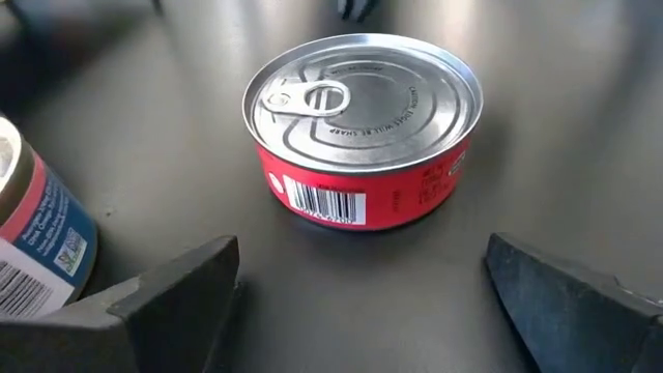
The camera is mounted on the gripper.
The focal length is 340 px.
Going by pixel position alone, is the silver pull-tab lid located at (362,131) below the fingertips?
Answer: no
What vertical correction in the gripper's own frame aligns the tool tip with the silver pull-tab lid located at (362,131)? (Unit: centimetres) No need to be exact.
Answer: 4 cm up
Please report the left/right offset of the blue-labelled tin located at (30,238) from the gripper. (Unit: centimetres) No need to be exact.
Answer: 9 cm left
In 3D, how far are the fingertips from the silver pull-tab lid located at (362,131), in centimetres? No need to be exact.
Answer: 4 cm
